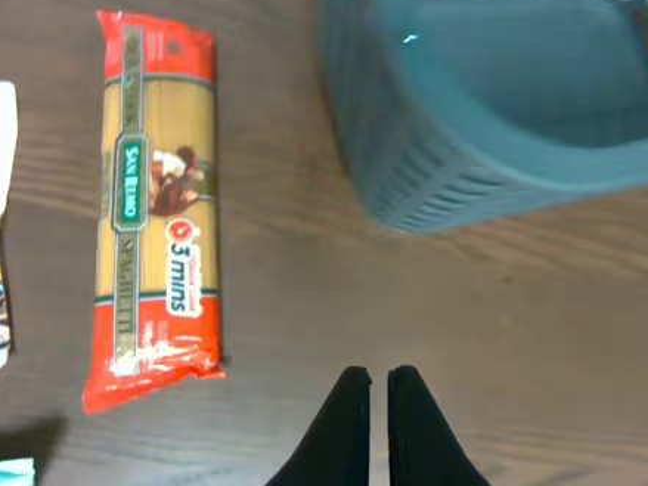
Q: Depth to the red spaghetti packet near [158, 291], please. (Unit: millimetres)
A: Close to 352 millimetres.
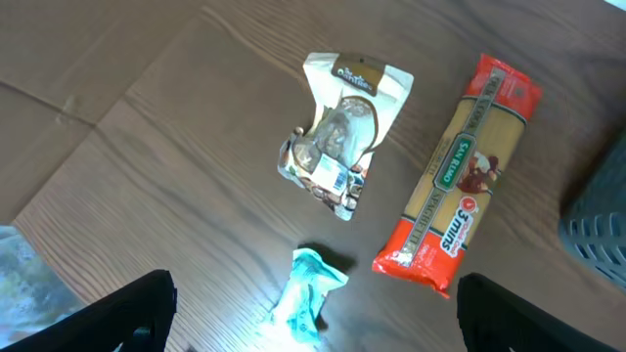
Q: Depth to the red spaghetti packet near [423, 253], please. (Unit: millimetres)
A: Close to 381 millimetres.
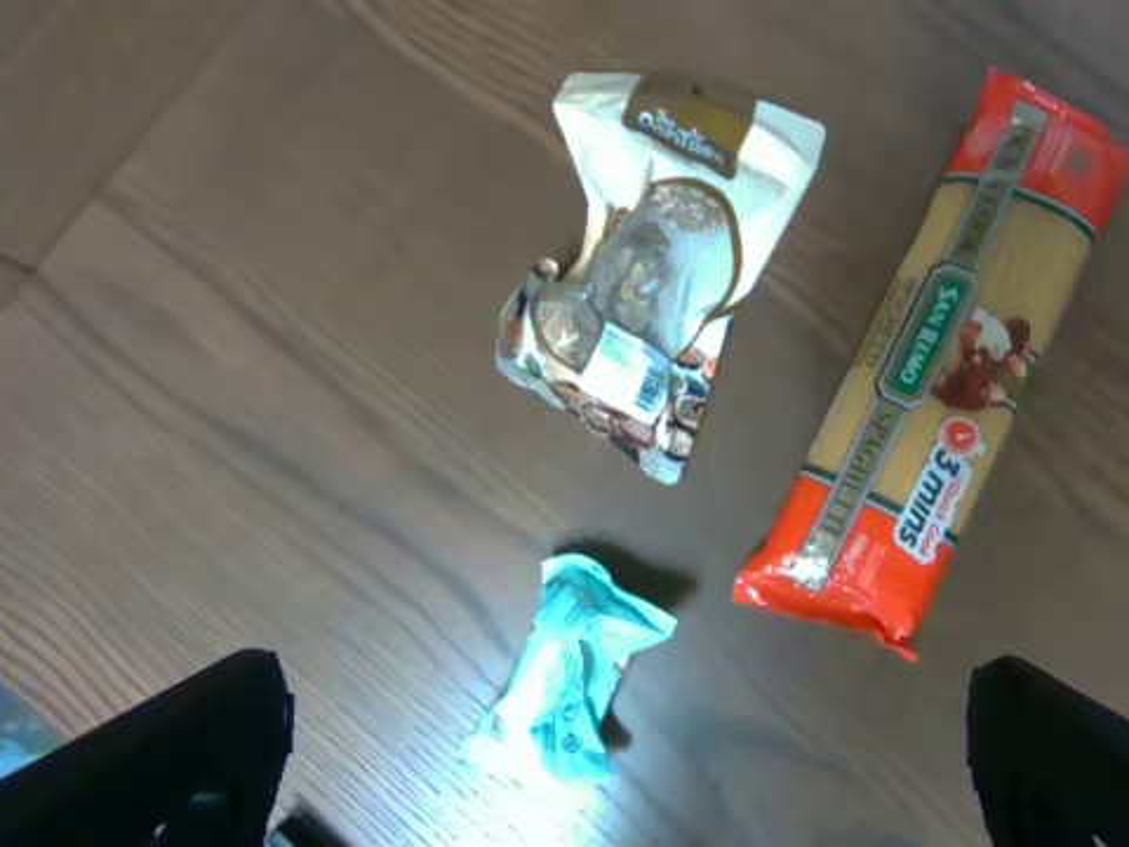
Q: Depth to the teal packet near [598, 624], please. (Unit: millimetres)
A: Close to 374 millimetres.
